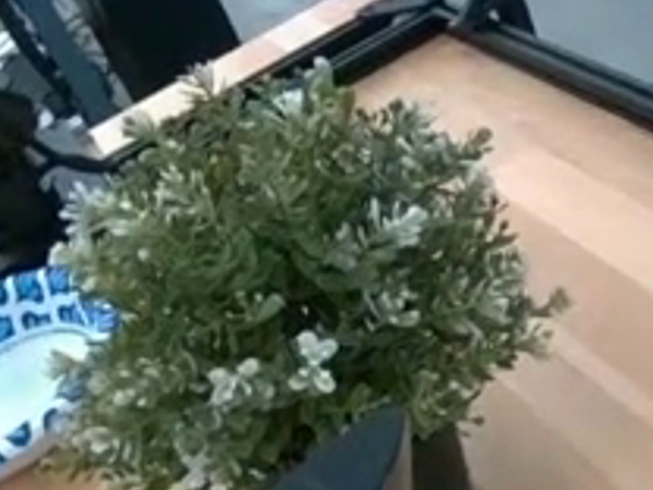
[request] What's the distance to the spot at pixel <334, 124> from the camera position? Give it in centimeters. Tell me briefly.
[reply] Around 38.1 cm.
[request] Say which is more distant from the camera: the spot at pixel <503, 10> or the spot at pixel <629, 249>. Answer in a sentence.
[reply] It's the spot at pixel <503, 10>.
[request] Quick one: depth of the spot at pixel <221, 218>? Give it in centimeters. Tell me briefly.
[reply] Somewhere near 35.0 cm.
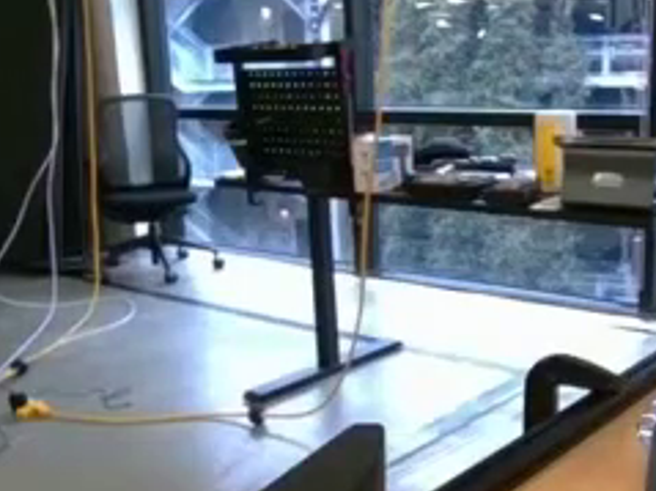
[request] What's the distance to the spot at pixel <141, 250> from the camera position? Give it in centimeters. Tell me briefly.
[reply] Around 467.7 cm.
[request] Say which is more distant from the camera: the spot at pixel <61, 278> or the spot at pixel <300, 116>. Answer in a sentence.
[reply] It's the spot at pixel <61, 278>.
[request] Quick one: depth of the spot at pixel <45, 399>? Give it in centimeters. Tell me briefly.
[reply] Somewhere near 301.2 cm.
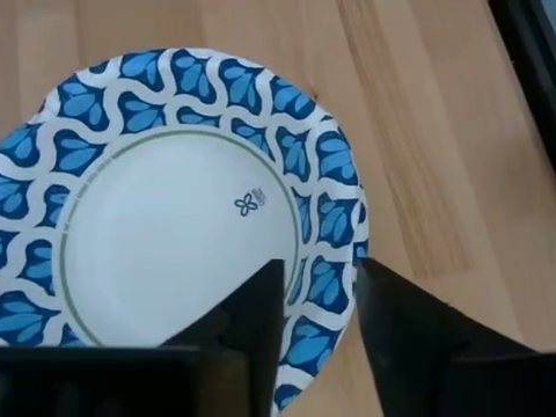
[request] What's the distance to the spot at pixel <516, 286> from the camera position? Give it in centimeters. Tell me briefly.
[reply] Around 18.9 cm.
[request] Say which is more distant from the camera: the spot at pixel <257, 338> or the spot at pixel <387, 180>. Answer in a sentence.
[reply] It's the spot at pixel <387, 180>.
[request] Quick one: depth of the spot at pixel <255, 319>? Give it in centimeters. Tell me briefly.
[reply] Somewhere near 6.9 cm.
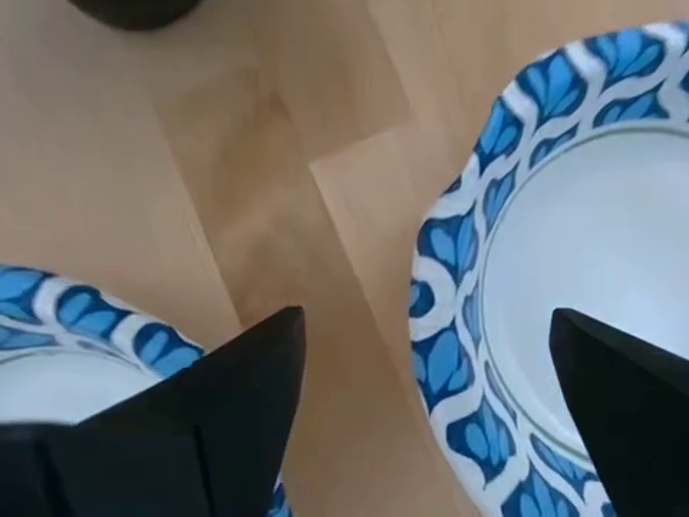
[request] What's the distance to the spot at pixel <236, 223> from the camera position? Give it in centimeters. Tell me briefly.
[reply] Around 18.2 cm.
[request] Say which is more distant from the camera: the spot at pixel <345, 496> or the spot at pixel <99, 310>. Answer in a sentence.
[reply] It's the spot at pixel <345, 496>.
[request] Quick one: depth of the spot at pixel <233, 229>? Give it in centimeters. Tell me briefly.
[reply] Somewhere near 18.2 cm.
